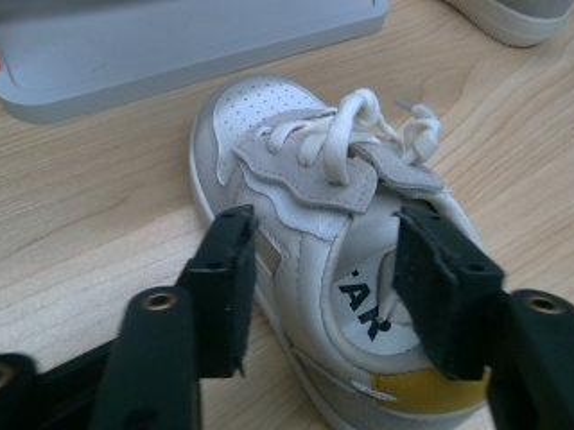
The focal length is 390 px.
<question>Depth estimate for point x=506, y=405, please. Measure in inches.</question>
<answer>Looking through the camera, point x=506, y=405 is about 2.6 inches away.</answer>
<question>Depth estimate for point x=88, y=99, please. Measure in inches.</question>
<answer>Looking through the camera, point x=88, y=99 is about 7.6 inches away.</answer>
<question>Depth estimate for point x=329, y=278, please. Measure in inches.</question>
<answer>Looking through the camera, point x=329, y=278 is about 4.1 inches away.</answer>
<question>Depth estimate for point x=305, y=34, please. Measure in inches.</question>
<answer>Looking through the camera, point x=305, y=34 is about 9.3 inches away.</answer>
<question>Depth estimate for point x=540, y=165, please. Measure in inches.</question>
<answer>Looking through the camera, point x=540, y=165 is about 8.7 inches away.</answer>
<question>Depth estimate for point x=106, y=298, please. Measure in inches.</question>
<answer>Looking through the camera, point x=106, y=298 is about 6.0 inches away.</answer>
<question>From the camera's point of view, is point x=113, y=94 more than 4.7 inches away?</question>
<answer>Yes</answer>
